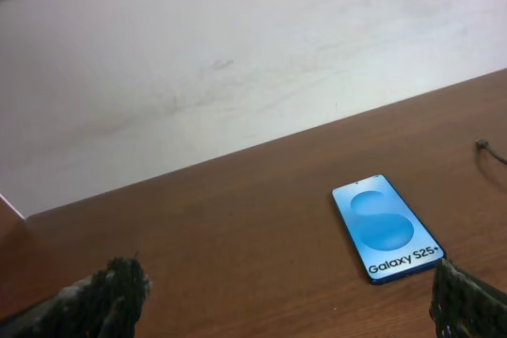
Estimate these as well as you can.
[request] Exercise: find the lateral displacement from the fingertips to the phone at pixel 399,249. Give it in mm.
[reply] right by 104 mm
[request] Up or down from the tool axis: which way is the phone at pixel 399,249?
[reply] down
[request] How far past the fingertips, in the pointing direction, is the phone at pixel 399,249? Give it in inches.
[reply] about 6.5 in
